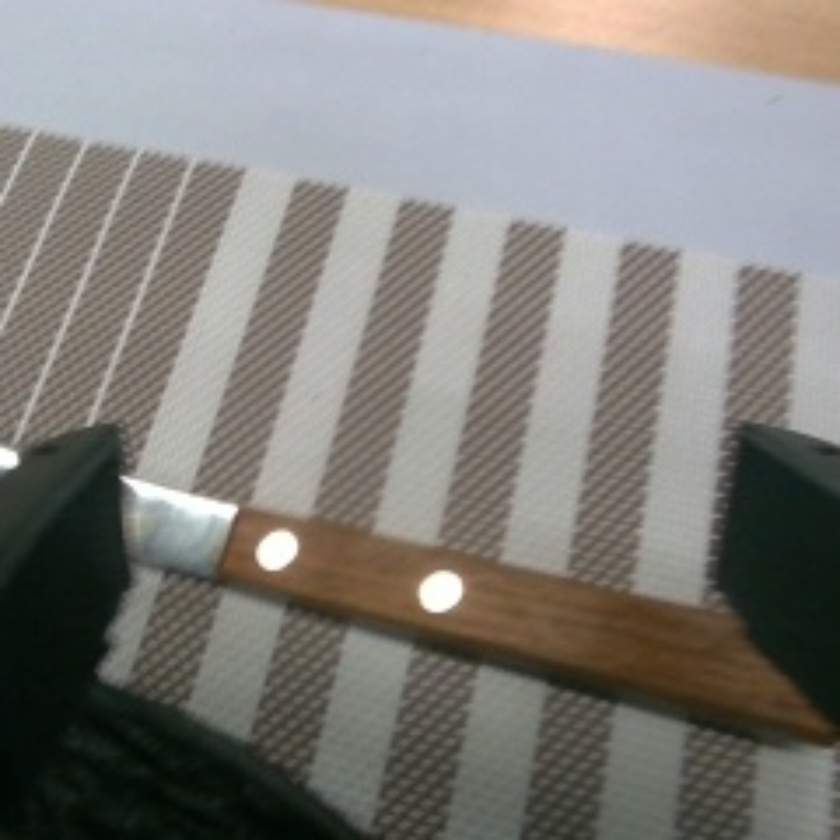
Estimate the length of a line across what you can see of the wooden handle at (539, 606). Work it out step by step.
Physical span ≈ 1.4 cm
Edges: (523, 666), (549, 574)
Apparent span = √((549 - 523)² + (666 - 574)²) = 96 px
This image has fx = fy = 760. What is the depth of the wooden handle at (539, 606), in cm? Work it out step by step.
Distance = focal length · physical span / apparent span = 760 · 1.4 / 96 = 11.1 cm
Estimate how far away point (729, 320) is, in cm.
14.4
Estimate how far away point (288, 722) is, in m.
0.124
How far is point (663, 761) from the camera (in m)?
0.119
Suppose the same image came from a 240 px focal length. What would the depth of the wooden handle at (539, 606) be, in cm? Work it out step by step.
Distance = focal length · physical span / apparent span = 240 · 1.4 / 96 = 3.5 cm
